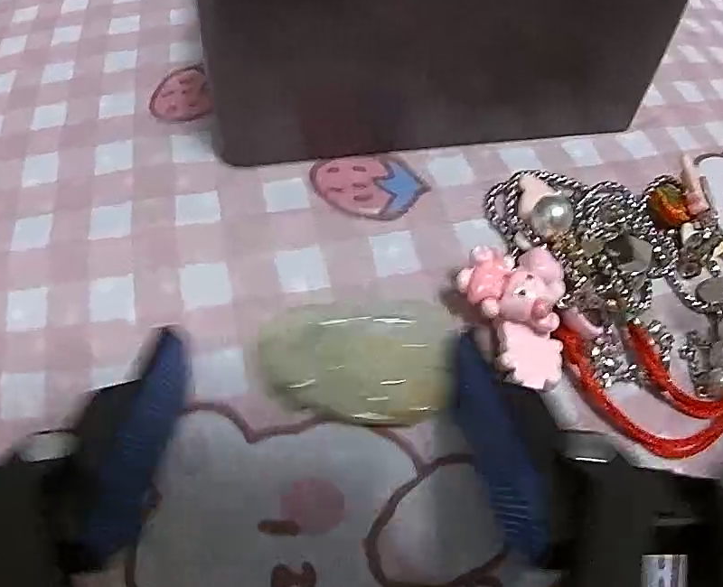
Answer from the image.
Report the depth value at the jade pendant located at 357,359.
12.3 cm.
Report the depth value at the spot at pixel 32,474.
7.0 cm.
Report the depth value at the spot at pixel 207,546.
10.4 cm.
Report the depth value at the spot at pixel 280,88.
13.1 cm.
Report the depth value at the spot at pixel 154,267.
13.5 cm.
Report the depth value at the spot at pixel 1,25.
18.0 cm.
